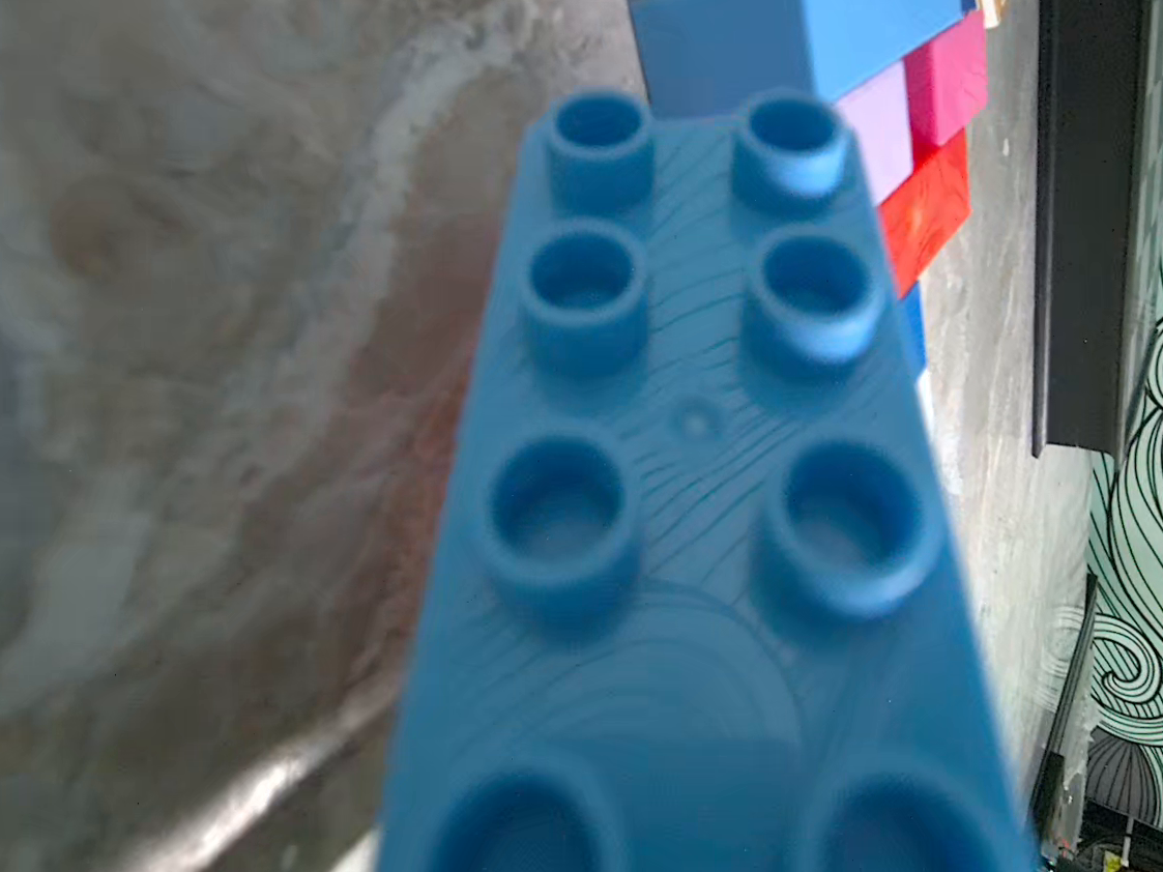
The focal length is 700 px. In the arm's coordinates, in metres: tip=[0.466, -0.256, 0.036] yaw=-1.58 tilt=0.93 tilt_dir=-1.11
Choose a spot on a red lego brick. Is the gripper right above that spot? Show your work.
Red lego brick: pixel (926, 210)
Spot straight below the gripper: (543, 669)
Offset right in the picture ≈ 0.073 m
Offset up in the picture ≈ 0.071 m
Picture right, in the arm's axes = (cos(yaw), sin(yaw)) = (cos(-1.58), sin(-1.58)) = (-0.009, -1.000)
Picture up, in the arm's axes = (-sin(yaw), cos(yaw)) = (1.000, -0.009)
Move = offset right × picture right + offset up × picture up = 0.073 × (-0.009, -1.000) + 0.071 × (1.000, -0.009) = (0.070, -0.074) m
New position = tip + move = (0.466, -0.256) + (0.070, -0.074) = (0.536, -0.330) m
Length of the move = √(0.070² + (-0.074)²) = 0.102 m
Lined up (within 0.02 m)? 0.102 ≥ 0.02, so no
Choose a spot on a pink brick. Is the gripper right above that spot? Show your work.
Pink brick: pixel (947, 67)
Spot straight below the gripper: (543, 669)
Offset right in the picture ≈ 0.079 m
Offset up in the picture ≈ 0.098 m
Picture right, in the arm's axes = (cos(yaw), sin(yaw)) = (cos(-1.58), sin(-1.58)) = (-0.009, -1.000)
Picture up, in the arm's axes = (-sin(yaw), cos(yaw)) = (1.000, -0.009)
Move = offset right × picture right + offset up × picture up = 0.079 × (-0.009, -1.000) + 0.098 × (1.000, -0.009) = (0.097, -0.080) m
New position = tip + move = (0.466, -0.256) + (0.097, -0.080) = (0.563, -0.336) m
Length of the move = √(0.097² + (-0.080)²) = 0.126 m
Lined up (within 0.02 m)? 0.126 ≥ 0.02, so no
